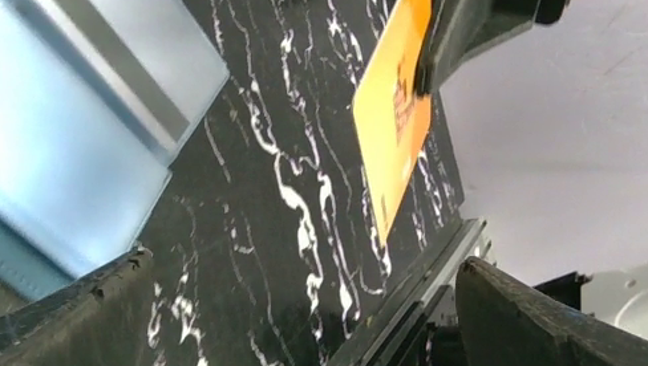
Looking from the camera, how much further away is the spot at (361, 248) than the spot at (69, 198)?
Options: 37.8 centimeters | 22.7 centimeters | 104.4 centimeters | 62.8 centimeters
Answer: 22.7 centimeters
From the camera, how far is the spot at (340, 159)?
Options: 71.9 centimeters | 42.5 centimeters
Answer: 42.5 centimeters
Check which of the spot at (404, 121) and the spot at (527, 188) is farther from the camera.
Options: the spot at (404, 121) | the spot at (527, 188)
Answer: the spot at (527, 188)
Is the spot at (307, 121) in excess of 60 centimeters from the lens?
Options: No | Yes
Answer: No
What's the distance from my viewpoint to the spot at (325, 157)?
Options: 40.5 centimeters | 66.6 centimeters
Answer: 40.5 centimeters
